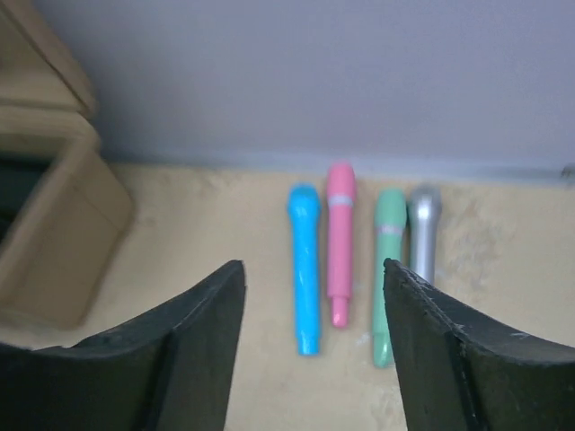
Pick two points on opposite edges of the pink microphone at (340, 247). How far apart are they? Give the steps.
Actual span ~ 23.3 cm
Endpoints: (340, 162), (340, 327)
Span in pixels = 327 - 162 = 165 px
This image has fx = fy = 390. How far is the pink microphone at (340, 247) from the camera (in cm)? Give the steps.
Distance from the camera = focal length * actual span / span in pixels = 390 * 23.3 / 165 = 55.1 cm
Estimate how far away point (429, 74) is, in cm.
45.6
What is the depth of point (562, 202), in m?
0.557
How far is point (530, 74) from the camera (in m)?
0.442
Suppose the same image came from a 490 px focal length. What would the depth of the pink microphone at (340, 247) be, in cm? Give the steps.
Distance from the camera = focal length * actual span / span in pixels = 490 * 23.3 / 165 = 69.2 cm
